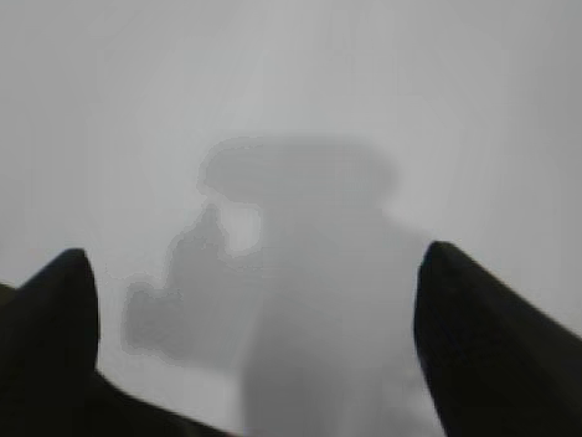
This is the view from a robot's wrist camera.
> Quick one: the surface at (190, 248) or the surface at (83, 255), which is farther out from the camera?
the surface at (190, 248)
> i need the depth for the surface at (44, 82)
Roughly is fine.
257mm
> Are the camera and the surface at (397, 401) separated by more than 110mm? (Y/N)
Y
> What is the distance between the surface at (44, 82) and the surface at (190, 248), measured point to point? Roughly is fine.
97mm
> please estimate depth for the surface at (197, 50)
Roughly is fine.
258mm
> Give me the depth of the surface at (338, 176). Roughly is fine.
256mm
